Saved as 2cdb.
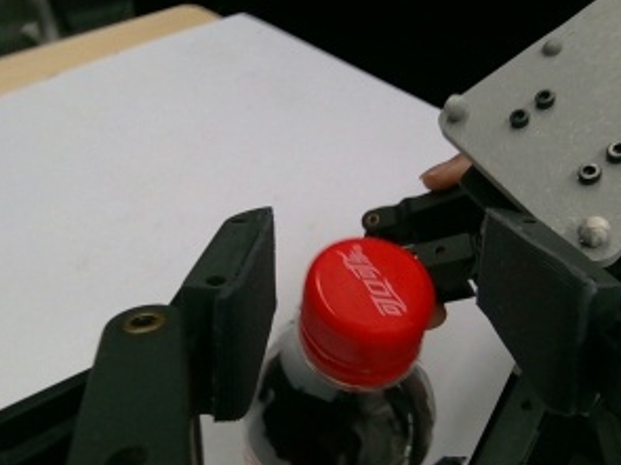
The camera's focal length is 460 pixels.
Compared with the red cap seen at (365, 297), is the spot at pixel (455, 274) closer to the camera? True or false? False.
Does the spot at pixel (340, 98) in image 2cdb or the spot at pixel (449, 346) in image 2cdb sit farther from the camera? The spot at pixel (340, 98) in image 2cdb.
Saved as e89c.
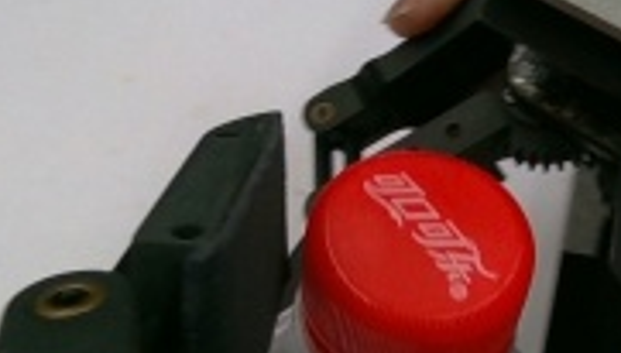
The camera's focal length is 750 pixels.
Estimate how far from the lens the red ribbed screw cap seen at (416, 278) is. 9.3 centimeters.
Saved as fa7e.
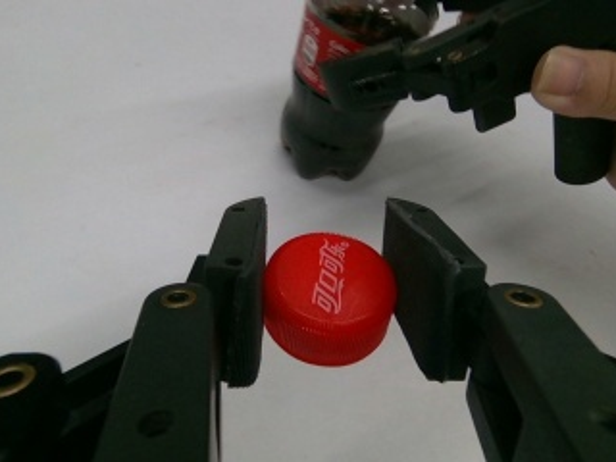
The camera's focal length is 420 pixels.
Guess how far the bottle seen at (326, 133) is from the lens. 23.0 centimeters.
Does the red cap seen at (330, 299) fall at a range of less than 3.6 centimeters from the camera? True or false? False.
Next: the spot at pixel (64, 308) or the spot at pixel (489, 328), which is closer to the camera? The spot at pixel (489, 328).
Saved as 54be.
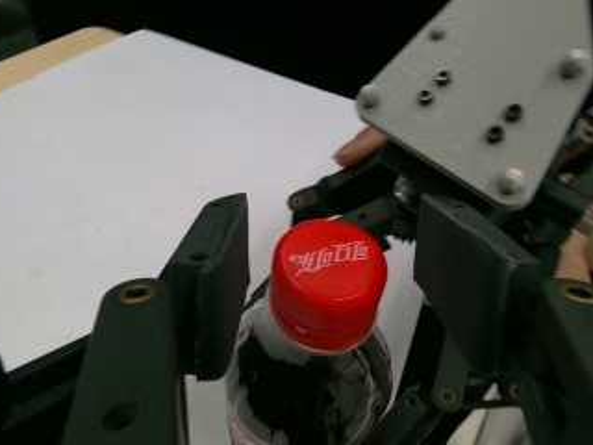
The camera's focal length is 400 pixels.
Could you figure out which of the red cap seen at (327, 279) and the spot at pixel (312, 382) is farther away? The spot at pixel (312, 382).
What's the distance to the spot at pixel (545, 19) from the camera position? 10.2 centimeters.
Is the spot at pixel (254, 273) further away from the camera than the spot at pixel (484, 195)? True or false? True.
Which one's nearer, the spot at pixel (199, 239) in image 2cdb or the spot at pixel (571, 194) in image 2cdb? The spot at pixel (571, 194) in image 2cdb.
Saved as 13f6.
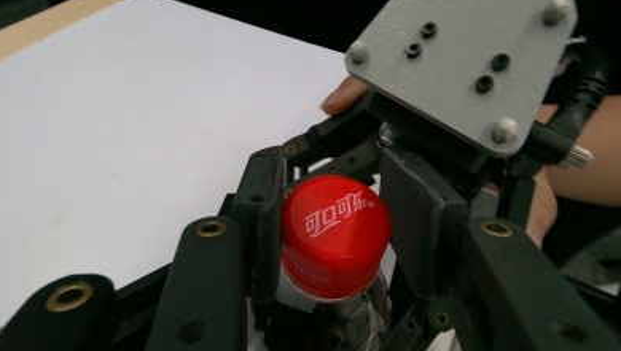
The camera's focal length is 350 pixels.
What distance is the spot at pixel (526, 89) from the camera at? 8.5 centimeters.
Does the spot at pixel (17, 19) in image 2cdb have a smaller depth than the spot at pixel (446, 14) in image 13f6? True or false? False.
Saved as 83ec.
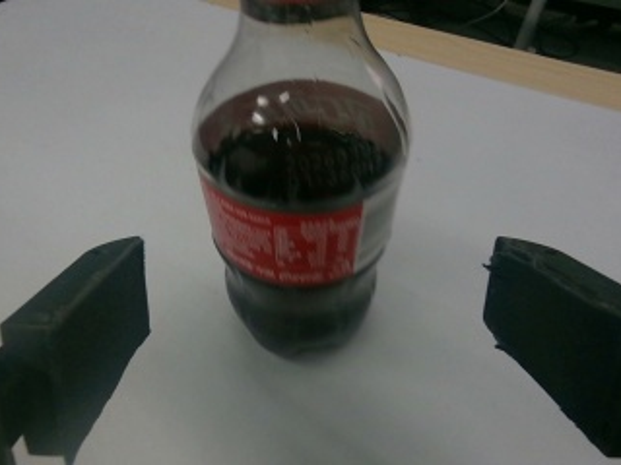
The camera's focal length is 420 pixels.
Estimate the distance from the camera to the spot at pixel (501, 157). 26.0 centimeters.
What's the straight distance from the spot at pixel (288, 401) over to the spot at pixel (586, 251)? 16.2 centimeters.
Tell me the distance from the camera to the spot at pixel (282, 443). 15.9 centimeters.
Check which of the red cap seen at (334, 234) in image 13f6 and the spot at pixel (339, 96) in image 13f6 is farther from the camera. The spot at pixel (339, 96) in image 13f6.
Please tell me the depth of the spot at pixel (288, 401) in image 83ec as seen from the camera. 16.9 centimeters.
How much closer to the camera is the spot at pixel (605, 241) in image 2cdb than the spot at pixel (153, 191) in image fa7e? 15.4 centimeters.
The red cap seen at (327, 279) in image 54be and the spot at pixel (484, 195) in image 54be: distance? 4.4 centimeters.
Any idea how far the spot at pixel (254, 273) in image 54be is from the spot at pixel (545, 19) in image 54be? 27.0 centimeters.
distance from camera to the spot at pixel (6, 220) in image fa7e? 20.8 centimeters.
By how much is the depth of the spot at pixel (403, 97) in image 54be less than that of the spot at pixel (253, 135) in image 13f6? 27.1 centimeters.
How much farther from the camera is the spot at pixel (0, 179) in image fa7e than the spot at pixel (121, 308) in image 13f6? 15.7 centimeters.
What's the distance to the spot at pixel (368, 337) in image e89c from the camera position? 9.3 centimeters.
